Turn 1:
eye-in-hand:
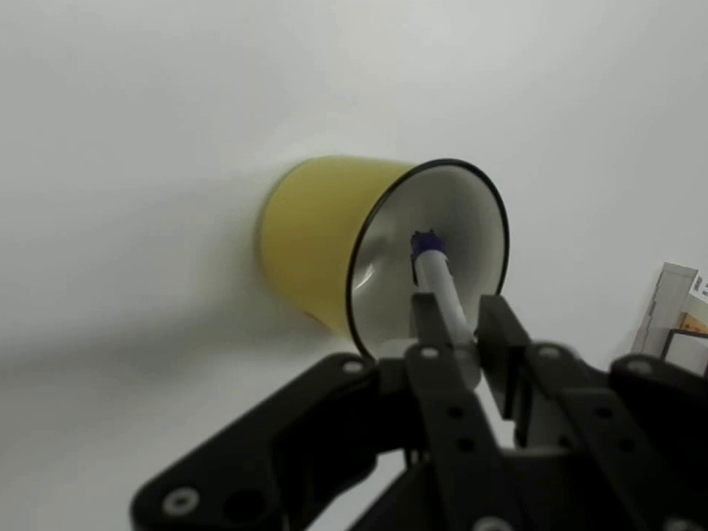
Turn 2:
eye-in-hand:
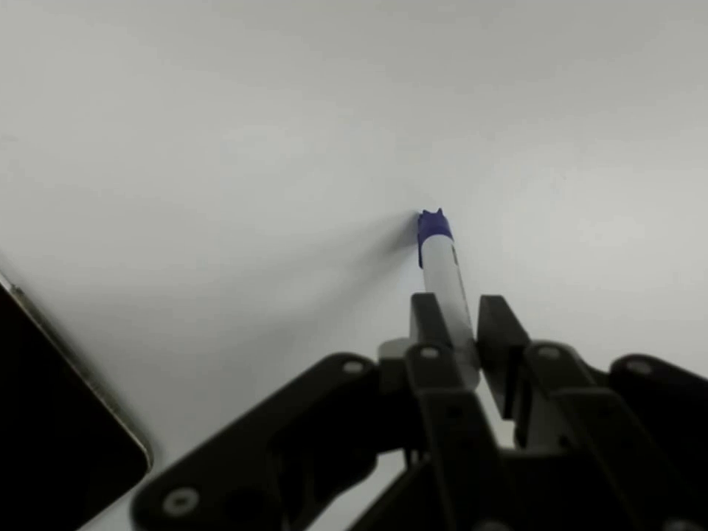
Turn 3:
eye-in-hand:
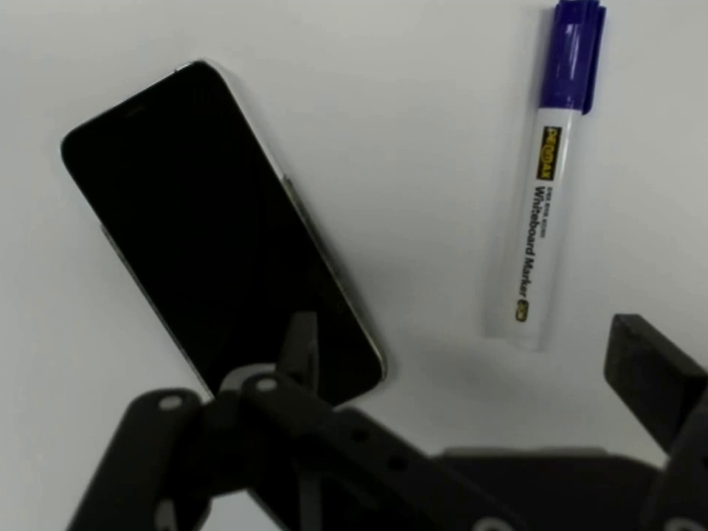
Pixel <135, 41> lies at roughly 20.4 cm from the camera.
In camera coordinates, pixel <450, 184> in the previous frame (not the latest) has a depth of 28.4 cm.
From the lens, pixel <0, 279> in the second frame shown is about 20.8 cm away.
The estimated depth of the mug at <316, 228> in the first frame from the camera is 22.6 cm.
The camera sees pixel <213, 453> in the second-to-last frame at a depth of 9.4 cm.
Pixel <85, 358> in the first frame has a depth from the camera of 23.7 cm.
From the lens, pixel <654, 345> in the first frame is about 57.5 cm away.
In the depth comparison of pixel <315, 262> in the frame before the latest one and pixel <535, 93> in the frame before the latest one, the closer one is pixel <315, 262> in the frame before the latest one.
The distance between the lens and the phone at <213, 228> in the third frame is 21.5 cm.
